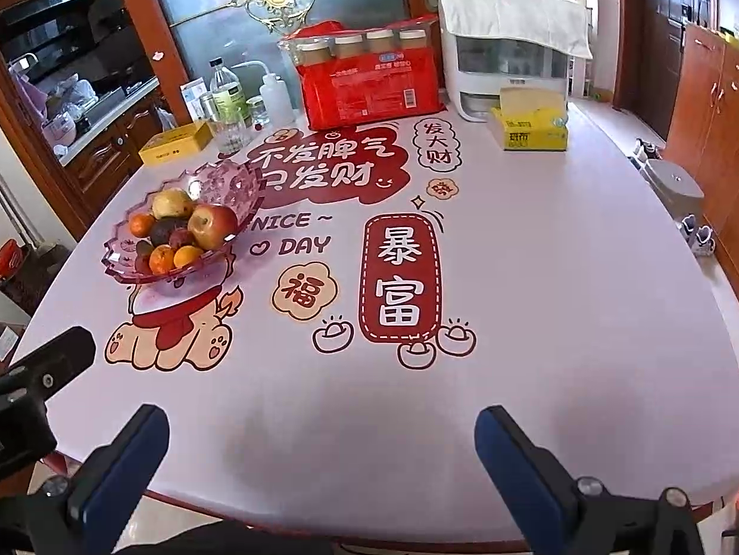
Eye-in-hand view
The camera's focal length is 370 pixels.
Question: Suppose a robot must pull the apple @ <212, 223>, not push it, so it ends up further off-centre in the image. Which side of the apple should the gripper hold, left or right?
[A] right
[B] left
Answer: B

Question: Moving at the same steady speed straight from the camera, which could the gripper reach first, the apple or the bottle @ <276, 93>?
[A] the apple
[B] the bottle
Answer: A

